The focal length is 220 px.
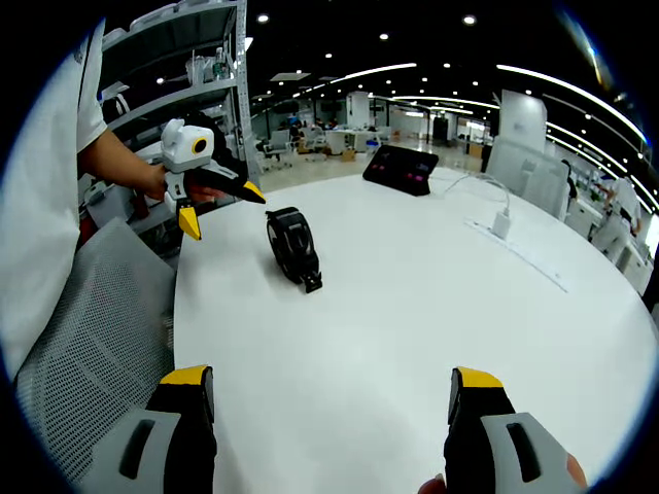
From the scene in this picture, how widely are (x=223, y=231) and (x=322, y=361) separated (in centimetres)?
37.7

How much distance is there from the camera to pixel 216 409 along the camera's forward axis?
0.472ft

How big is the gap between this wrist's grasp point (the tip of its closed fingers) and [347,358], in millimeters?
77

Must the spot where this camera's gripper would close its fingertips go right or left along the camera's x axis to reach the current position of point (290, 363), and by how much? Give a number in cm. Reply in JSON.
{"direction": "left", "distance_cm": 4.3}

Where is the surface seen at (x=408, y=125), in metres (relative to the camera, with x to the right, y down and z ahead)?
(2.031, -3.586, 4.707)

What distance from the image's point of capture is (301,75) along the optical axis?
12.788ft

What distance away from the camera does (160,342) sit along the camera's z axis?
0.695 feet

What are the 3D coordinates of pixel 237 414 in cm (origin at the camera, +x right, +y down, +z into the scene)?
(-8.2, 13.5, 14.3)

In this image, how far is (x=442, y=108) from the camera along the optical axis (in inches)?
168.71

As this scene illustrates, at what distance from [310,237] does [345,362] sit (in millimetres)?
156

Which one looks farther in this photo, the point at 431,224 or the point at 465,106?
the point at 465,106

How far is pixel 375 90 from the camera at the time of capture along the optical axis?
14.672 ft

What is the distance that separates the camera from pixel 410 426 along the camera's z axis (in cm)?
13.1

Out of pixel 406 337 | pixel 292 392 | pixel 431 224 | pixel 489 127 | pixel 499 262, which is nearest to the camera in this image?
pixel 292 392

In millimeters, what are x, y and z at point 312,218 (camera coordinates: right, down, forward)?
(-40, -88, 454)

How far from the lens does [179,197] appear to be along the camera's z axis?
0.758ft

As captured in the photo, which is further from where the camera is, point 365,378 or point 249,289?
point 249,289

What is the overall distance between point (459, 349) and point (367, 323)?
0.107 metres

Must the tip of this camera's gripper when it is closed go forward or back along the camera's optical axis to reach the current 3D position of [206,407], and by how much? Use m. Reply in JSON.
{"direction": "back", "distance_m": 0.059}

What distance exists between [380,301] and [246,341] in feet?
0.533

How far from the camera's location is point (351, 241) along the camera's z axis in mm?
372

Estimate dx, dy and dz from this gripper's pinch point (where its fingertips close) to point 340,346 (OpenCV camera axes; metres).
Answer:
(0.005, 0.025, 0.082)

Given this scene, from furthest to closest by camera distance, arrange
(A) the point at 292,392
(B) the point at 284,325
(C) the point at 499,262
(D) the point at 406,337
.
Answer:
1. (C) the point at 499,262
2. (B) the point at 284,325
3. (D) the point at 406,337
4. (A) the point at 292,392

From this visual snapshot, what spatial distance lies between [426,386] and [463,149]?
5846 millimetres

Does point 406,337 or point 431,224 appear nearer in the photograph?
point 406,337

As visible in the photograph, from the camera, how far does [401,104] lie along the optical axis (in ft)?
15.006

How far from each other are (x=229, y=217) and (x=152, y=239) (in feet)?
3.833
